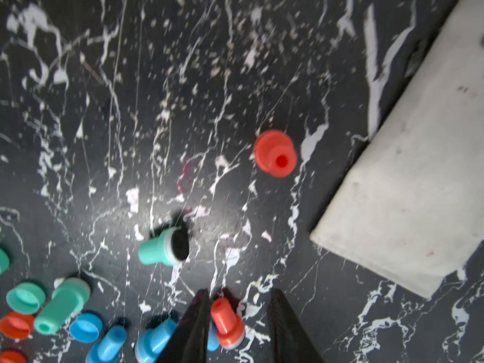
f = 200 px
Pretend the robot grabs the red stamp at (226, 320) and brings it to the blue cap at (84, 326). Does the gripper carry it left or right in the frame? left
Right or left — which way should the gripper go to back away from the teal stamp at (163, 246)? right
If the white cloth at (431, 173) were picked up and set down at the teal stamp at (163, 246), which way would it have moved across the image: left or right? left
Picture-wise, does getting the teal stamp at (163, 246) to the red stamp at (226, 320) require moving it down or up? down
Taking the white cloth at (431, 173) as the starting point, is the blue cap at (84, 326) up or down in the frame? down
